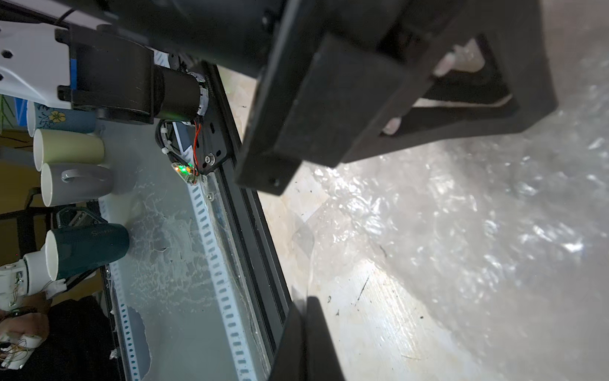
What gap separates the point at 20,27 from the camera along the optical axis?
0.199 metres

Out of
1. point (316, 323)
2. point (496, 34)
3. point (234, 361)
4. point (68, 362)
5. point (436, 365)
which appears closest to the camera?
point (496, 34)

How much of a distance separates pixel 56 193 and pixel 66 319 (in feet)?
1.884

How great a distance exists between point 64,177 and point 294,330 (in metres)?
0.603

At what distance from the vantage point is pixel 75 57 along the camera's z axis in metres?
0.222

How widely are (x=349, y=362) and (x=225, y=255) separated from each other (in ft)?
0.632

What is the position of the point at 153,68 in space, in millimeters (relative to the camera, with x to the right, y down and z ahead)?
(-170, -128, 275)

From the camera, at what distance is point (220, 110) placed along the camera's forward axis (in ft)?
1.095

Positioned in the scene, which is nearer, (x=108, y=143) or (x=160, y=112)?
(x=160, y=112)

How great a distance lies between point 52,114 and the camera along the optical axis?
526 millimetres

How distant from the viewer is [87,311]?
85.6cm

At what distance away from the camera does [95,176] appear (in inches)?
20.51

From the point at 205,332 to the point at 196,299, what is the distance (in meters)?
0.047

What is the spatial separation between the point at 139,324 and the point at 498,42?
0.668 meters

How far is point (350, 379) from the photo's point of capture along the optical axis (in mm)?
261

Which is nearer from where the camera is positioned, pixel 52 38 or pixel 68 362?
pixel 52 38

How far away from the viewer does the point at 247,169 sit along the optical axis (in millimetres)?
65

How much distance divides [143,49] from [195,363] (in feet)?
1.392

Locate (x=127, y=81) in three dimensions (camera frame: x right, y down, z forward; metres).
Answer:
(-0.179, -0.103, 0.249)

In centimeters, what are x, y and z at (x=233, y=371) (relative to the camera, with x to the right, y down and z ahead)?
(-9.8, 23.3, 36.4)

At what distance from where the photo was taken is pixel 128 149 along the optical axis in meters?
0.506

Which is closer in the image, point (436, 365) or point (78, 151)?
point (436, 365)

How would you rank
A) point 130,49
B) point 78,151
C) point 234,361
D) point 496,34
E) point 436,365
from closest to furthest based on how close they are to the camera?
point 496,34 → point 436,365 → point 130,49 → point 234,361 → point 78,151
